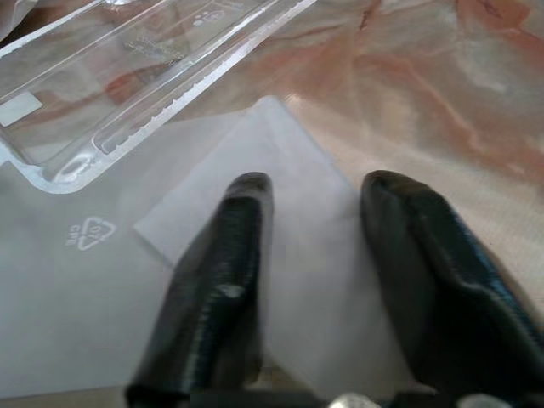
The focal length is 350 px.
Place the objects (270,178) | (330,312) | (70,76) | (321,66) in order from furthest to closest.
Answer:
(70,76) > (321,66) > (270,178) > (330,312)

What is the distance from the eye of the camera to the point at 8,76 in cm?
17.7

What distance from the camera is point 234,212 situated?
8.6cm

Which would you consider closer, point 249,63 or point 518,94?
point 518,94

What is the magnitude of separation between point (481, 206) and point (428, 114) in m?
0.039

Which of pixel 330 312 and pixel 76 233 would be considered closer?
pixel 330 312

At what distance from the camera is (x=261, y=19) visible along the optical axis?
16.1cm

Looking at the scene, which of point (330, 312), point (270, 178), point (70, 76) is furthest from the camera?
point (70, 76)

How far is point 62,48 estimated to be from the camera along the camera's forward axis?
18.5 centimetres

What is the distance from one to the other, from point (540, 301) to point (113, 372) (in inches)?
3.96

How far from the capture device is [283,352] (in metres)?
0.080

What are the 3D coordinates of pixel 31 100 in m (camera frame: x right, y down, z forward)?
(-0.111, -0.046, 0.158)

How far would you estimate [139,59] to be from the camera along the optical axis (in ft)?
0.545

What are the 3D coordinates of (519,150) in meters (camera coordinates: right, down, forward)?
(0.075, -0.015, 0.103)

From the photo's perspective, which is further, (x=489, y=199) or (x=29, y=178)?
(x=29, y=178)

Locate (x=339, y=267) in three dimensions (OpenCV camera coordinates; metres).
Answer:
(0.018, 0.018, 0.089)

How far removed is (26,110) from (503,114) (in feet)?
0.628

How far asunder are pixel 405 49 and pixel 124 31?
0.146 m

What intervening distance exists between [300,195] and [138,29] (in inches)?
5.73

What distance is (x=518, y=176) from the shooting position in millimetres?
98

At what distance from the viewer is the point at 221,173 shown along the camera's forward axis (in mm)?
114

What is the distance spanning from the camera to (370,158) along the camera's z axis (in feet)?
0.359

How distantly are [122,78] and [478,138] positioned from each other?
0.486 ft
